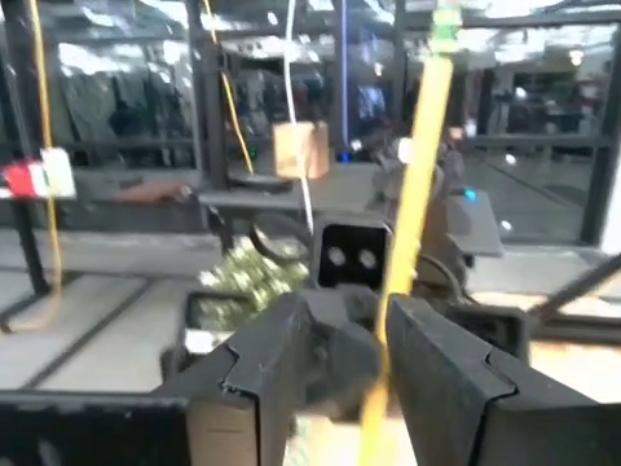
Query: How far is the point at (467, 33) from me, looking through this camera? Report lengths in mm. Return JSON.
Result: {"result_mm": 3098}
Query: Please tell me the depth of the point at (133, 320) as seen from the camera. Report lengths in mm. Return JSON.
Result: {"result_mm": 2377}
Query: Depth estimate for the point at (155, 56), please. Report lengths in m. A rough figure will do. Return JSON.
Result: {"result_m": 3.35}
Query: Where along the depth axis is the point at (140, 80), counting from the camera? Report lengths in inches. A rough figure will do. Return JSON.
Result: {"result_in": 135}
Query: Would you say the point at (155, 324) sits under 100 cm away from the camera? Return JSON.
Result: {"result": false}
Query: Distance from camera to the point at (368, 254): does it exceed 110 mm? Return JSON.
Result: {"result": true}
